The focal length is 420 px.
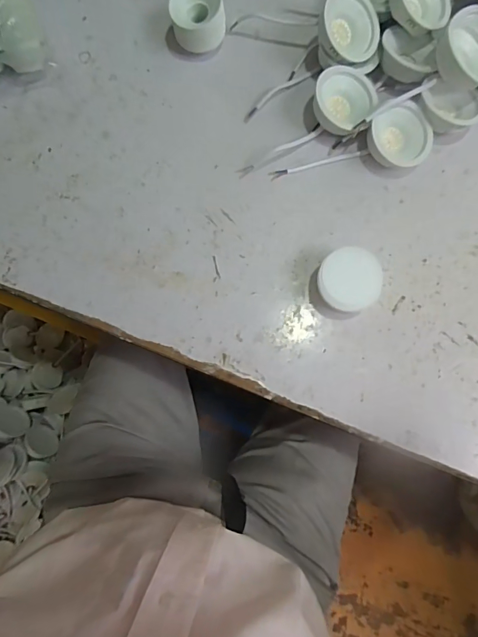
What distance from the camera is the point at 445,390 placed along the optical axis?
0.43 metres

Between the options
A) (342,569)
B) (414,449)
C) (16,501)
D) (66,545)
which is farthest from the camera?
(342,569)

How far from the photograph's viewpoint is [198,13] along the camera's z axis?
1.480 feet

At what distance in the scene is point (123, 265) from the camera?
0.45m

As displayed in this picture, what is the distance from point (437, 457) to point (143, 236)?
1.246 feet

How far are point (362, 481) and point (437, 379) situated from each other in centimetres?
80.3

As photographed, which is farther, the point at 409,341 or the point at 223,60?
the point at 223,60

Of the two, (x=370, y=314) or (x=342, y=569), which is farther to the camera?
(x=342, y=569)

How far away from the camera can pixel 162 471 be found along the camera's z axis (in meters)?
0.54

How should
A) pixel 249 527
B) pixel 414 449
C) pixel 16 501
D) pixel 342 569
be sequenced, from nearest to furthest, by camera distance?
pixel 414 449 < pixel 249 527 < pixel 16 501 < pixel 342 569

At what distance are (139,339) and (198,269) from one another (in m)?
0.10

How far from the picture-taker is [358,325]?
1.444 feet

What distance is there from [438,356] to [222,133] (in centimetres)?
33.8

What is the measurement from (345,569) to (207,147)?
1.09 m

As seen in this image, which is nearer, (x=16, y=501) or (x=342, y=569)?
(x=16, y=501)

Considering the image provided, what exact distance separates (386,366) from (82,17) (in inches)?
21.05

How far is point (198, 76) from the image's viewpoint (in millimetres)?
485

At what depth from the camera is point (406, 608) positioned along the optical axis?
1.07 metres

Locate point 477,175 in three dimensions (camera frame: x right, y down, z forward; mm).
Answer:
(267, -160, 467)

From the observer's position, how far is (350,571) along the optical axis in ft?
3.57

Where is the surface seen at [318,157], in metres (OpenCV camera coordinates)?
(0.089, -0.180, 0.469)

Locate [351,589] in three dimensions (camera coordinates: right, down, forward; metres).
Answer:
(0.291, 0.698, 1.077)

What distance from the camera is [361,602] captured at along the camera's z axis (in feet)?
3.52
